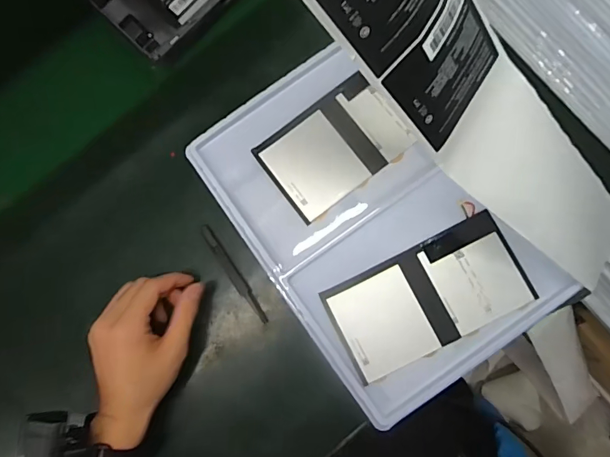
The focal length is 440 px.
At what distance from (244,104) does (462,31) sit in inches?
8.76

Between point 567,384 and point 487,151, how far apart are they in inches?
26.51

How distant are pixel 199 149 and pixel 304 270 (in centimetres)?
15.5

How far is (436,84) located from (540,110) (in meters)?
0.121

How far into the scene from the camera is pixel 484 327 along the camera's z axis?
1.332 feet

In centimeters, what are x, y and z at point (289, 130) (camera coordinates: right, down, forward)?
(-1.6, -9.6, 43.5)

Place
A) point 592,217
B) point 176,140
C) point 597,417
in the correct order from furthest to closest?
point 597,417, point 176,140, point 592,217

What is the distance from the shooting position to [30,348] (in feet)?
1.565

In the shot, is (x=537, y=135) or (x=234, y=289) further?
(x=234, y=289)

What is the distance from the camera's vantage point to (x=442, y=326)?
40.5cm

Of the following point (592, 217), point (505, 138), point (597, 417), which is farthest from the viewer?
point (597, 417)

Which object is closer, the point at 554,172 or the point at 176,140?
the point at 554,172

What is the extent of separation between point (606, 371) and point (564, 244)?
653mm

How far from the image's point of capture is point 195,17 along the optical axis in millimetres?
455

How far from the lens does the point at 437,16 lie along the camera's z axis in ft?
0.830

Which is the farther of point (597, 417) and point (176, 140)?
point (597, 417)

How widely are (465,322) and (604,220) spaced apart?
0.158 meters

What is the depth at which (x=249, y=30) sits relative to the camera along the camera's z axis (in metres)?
0.446

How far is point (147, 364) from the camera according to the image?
37.5cm

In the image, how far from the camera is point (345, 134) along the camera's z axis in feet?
1.414

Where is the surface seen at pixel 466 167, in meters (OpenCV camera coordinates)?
(0.119, -0.045, 0.332)

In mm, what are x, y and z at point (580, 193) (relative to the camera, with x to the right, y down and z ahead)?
(237, -30, 390)

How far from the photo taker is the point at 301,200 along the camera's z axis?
42.3cm
